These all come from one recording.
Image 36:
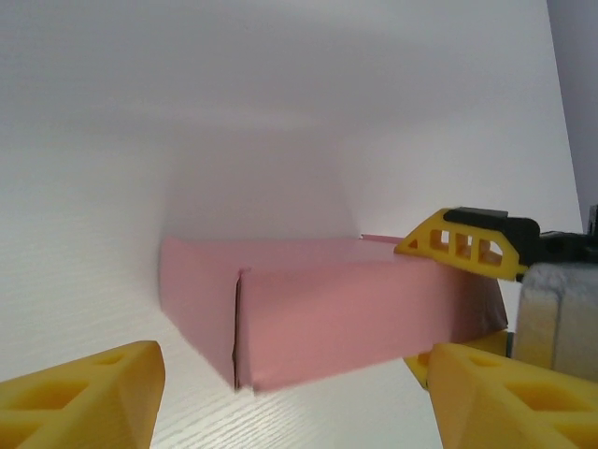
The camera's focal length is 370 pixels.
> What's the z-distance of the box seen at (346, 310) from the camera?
139 millimetres.
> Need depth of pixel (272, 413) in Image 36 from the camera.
245 millimetres.
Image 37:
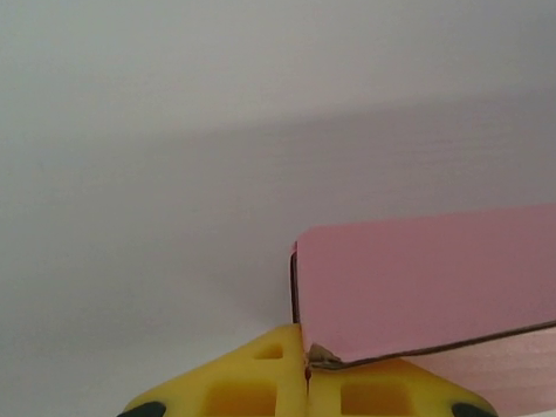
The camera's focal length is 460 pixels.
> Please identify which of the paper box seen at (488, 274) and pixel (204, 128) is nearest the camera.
The paper box seen at (488, 274).
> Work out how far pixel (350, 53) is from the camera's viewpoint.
221 millimetres.
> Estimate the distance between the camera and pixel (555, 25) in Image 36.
576 millimetres.
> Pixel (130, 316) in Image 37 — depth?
197 millimetres.
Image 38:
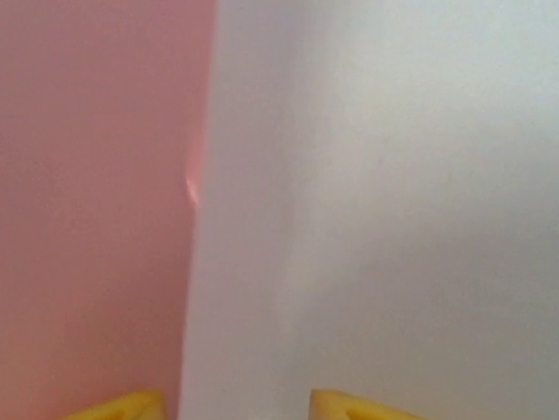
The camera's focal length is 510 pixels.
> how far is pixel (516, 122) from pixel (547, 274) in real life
26 millimetres.
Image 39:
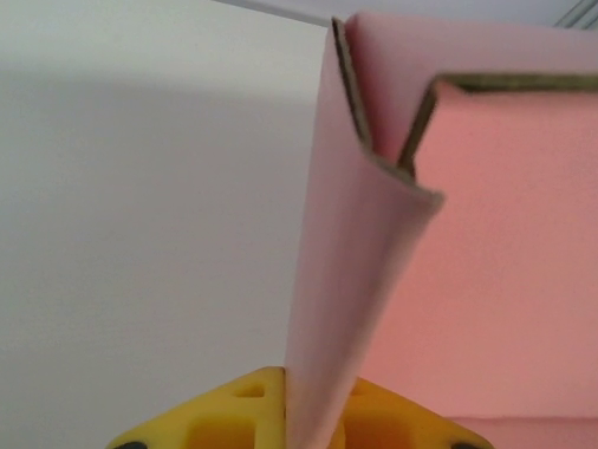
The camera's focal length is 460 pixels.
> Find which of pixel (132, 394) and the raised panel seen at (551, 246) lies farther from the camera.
Pixel (132, 394).
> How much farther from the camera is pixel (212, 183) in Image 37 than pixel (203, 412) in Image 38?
104 millimetres.
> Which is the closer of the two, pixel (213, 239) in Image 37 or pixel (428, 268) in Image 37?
Pixel (428, 268) in Image 37.
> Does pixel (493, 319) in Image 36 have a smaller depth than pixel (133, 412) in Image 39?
Yes.
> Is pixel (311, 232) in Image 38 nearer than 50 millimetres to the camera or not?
No.
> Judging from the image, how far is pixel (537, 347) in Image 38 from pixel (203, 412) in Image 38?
64 millimetres.
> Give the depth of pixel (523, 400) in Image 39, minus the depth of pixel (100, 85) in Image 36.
-44 millimetres.
